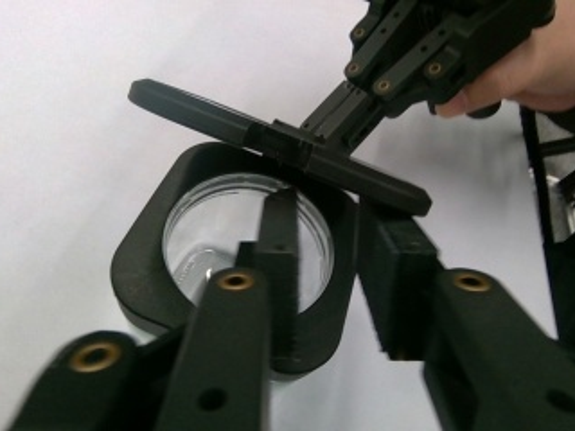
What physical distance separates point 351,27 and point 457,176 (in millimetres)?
188

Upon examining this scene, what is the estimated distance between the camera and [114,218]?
8.32 inches

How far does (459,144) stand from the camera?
0.316 m

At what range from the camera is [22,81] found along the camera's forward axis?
0.249 meters

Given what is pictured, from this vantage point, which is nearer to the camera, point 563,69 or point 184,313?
point 184,313

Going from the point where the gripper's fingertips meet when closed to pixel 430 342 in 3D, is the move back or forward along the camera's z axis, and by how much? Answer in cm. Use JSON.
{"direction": "back", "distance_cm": 3.4}

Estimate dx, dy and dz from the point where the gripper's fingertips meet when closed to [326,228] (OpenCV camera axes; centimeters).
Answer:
(0.2, 0.2, 1.6)

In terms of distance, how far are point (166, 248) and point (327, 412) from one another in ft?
0.379

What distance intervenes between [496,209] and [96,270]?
266 mm

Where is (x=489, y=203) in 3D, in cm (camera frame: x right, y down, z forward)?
(14.9, -0.9, 28.5)

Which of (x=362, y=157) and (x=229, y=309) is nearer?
(x=229, y=309)

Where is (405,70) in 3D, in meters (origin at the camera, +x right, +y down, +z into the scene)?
(0.046, -0.057, 0.152)

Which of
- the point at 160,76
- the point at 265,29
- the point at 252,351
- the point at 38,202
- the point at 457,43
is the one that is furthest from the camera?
the point at 265,29

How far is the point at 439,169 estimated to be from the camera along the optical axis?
29.3cm

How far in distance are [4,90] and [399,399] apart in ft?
0.954

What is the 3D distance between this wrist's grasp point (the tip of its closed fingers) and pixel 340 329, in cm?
3.4

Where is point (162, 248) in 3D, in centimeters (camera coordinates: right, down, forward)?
(-3.8, 1.0, 12.0)

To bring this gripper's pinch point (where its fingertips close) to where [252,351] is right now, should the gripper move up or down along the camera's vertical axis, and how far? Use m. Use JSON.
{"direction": "down", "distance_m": 0.018}

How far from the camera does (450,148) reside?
0.310m

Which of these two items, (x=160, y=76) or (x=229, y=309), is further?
(x=160, y=76)

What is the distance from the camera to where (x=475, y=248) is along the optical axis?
25.8cm

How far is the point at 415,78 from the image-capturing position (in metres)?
0.153

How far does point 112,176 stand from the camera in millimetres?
225

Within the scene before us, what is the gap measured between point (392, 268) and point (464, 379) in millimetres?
24

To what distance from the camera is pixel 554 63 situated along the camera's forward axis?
0.172 meters

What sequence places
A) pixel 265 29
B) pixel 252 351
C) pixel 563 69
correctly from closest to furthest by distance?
pixel 252 351 → pixel 563 69 → pixel 265 29

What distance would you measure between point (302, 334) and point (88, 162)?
17.7cm
